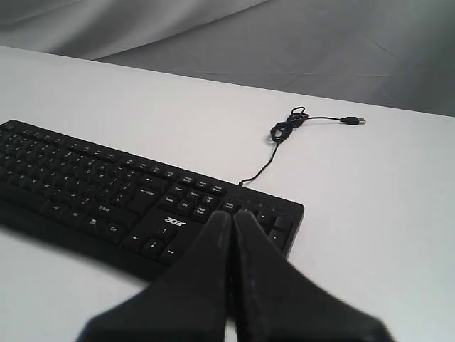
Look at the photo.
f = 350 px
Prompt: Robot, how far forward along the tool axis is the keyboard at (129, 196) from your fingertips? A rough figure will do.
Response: Something like 24 cm.

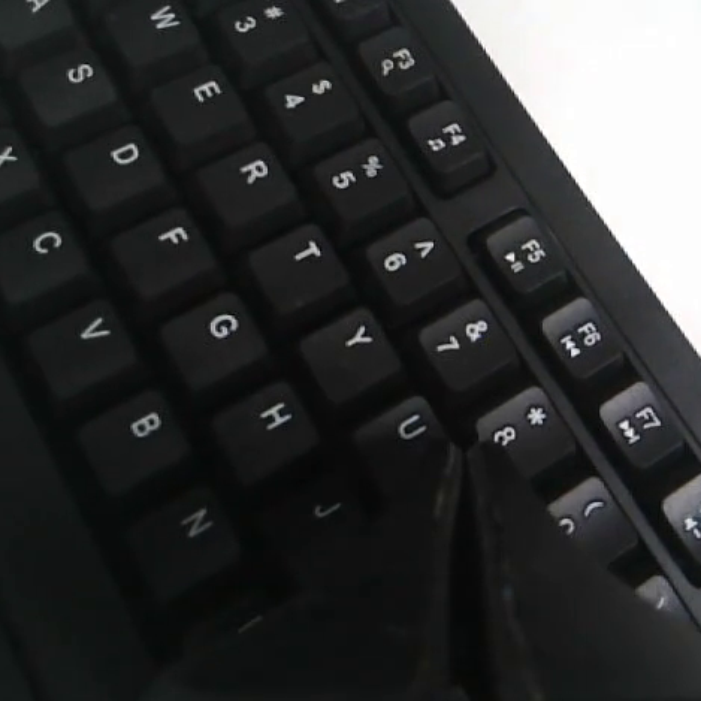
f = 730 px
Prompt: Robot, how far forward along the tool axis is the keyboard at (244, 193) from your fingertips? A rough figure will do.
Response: Something like 4 cm.

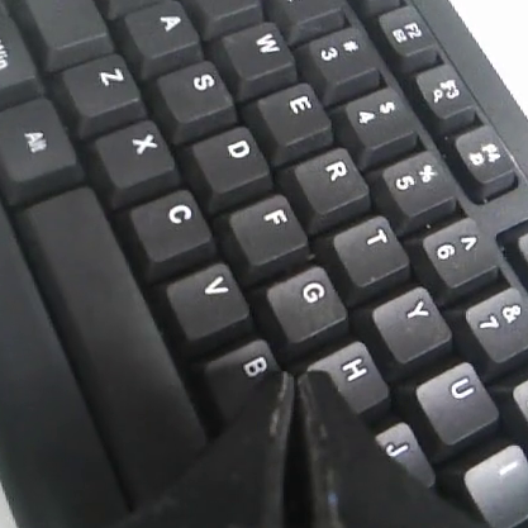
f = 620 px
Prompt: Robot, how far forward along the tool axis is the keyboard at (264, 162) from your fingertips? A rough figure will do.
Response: Something like 4 cm.

